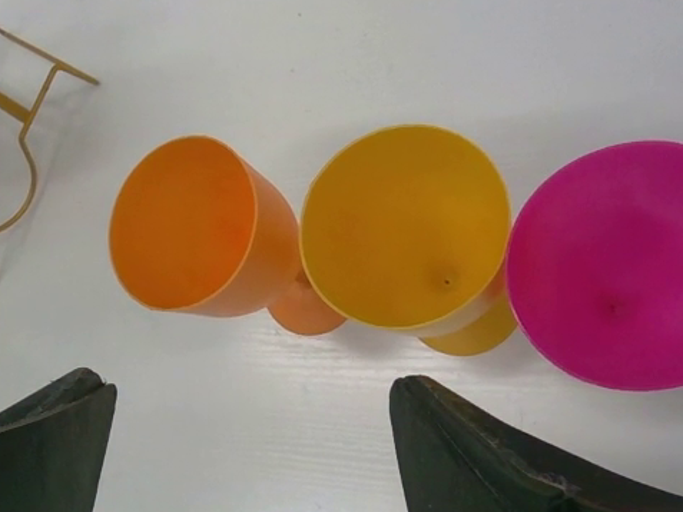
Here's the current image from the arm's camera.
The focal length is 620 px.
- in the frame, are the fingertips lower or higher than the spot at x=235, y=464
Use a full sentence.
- In the frame, the fingertips appear higher than the spot at x=235, y=464.
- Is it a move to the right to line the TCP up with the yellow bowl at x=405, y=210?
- yes
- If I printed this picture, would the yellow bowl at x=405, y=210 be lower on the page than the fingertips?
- No.
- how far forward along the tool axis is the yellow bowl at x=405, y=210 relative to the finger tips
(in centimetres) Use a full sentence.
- The remaining forward travel before the fingers are even with the yellow bowl at x=405, y=210 is 14.0 centimetres.
